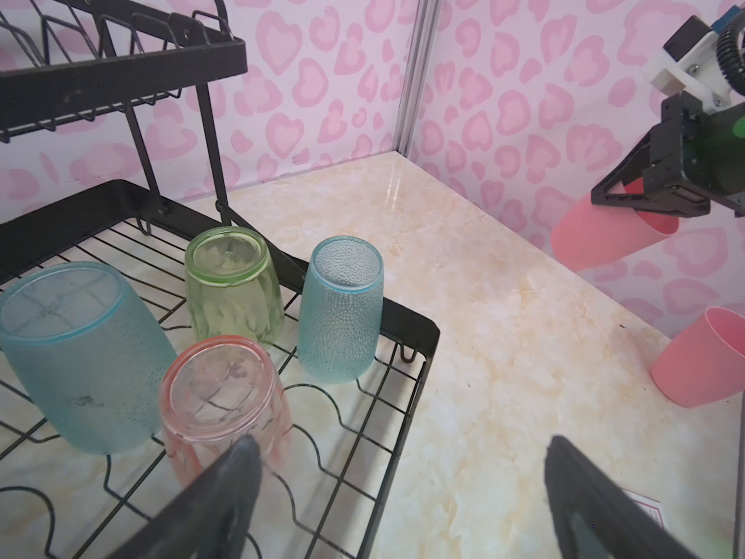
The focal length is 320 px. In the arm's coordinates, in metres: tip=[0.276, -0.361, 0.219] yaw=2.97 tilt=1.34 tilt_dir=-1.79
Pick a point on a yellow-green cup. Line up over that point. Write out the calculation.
Yellow-green cup: pixel (231, 285)
Where the gripper would land: below the picture
Gap right in the picture ~ -0.113 m
Gap up in the picture ~ 0.145 m
Picture right, in the arm's axes = (cos(yaw), sin(yaw)) = (cos(2.97), sin(2.97)) = (-0.985, 0.171)
Picture up, in the arm's axes = (-sin(yaw), cos(yaw)) = (-0.171, -0.985)
Move = gap right * picture right + gap up * picture up = -0.113 * (-0.985, 0.171) + 0.145 * (-0.171, -0.985) = (0.087, -0.162) m
New position = tip + move = (0.276, -0.361) + (0.087, -0.162) = (0.363, -0.523) m
Distance to move = sqrt(0.087**2 + (-0.162)**2) = 0.184 m
Lined up before moving (within 0.02 m)? 0.184 >= 0.02, so no
